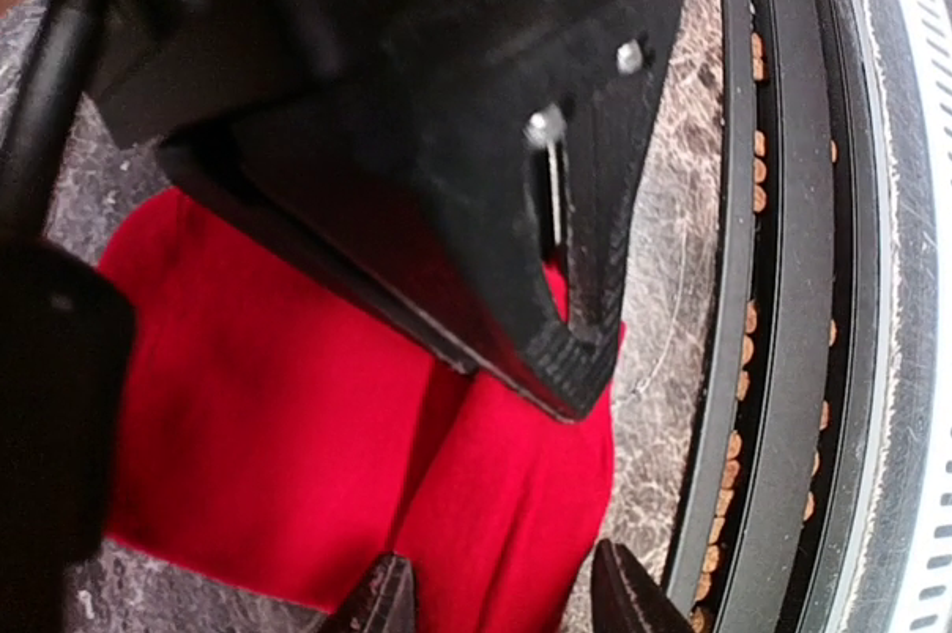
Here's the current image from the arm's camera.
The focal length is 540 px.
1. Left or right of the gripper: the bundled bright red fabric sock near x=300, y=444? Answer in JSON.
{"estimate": "left"}
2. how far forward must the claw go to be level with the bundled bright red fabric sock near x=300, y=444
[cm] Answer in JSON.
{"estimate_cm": 1.9}
